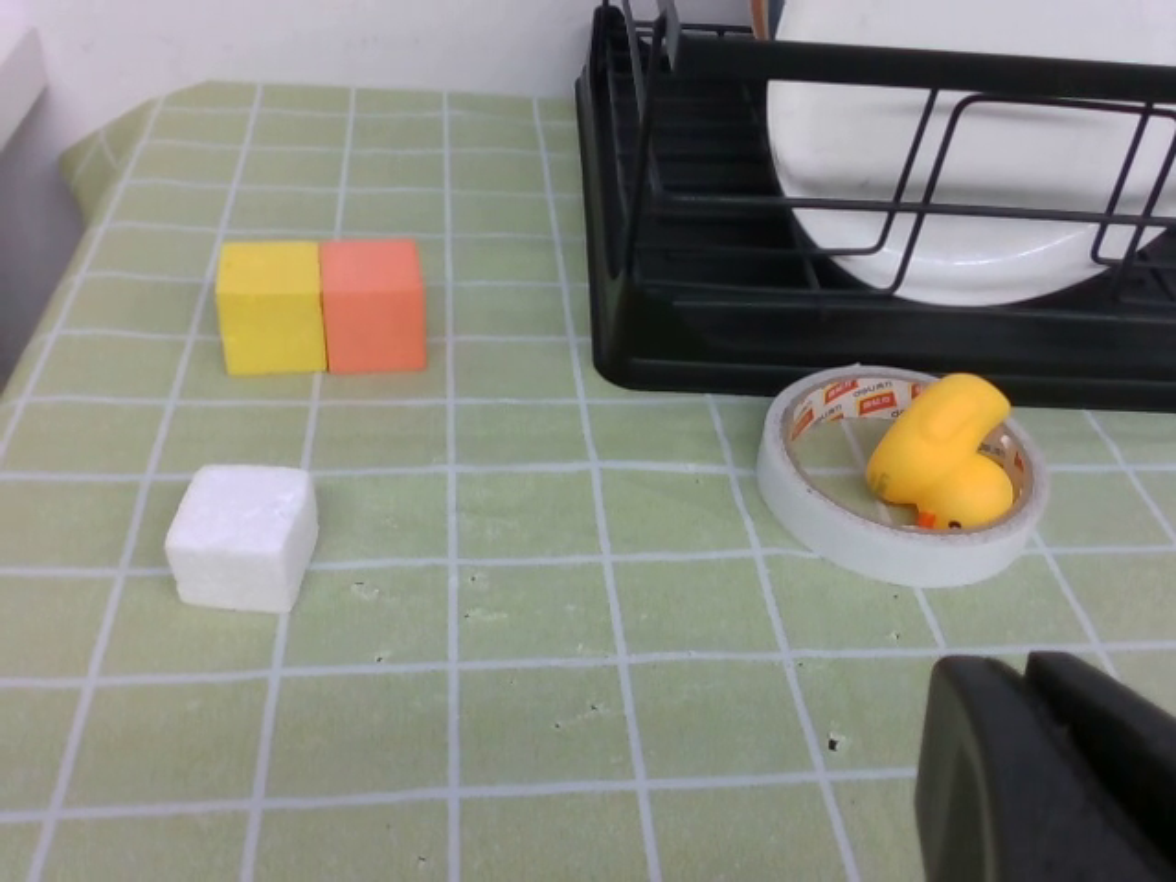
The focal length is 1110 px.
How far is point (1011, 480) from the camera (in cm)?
38.4
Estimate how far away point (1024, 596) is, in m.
0.370
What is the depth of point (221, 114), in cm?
60.9
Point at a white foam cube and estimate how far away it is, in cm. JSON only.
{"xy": [241, 533], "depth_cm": 32.8}
